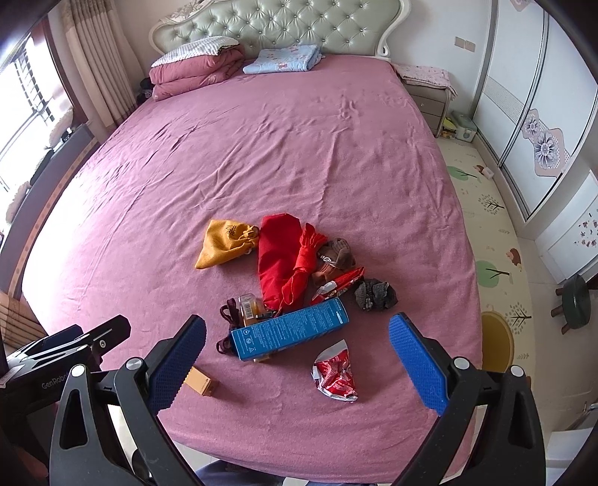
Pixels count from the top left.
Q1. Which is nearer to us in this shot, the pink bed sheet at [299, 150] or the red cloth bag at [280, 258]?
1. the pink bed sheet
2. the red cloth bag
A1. 2

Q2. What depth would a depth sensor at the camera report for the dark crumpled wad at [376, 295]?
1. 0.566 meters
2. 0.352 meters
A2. 2

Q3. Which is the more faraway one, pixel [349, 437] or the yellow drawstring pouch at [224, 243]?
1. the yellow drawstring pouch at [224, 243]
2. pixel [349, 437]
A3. 1

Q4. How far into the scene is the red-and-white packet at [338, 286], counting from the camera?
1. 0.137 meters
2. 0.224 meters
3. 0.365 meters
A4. 3

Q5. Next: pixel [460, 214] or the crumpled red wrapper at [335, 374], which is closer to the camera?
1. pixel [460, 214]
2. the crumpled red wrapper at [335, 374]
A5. 2

